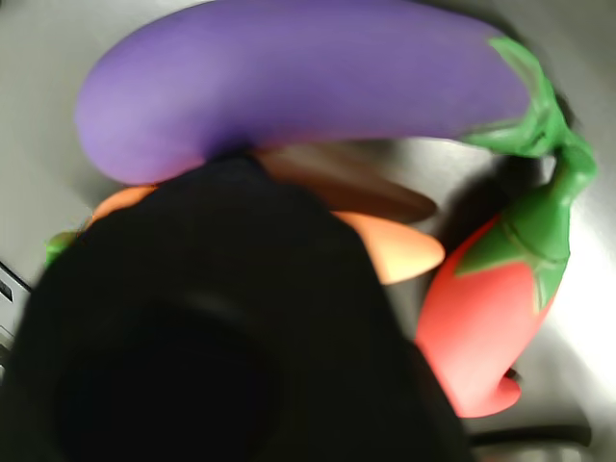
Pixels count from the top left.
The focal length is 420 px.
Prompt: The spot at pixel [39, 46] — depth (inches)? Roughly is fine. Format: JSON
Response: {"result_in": 4}

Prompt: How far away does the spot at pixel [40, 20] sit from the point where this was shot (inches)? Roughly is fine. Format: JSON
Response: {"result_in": 4}

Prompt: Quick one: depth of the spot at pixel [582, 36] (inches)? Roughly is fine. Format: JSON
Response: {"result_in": 3}

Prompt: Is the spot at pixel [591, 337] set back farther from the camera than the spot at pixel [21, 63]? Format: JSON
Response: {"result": true}

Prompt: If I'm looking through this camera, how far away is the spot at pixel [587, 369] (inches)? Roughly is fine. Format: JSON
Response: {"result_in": 6}

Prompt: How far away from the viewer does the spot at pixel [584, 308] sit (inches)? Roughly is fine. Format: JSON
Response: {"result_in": 5}

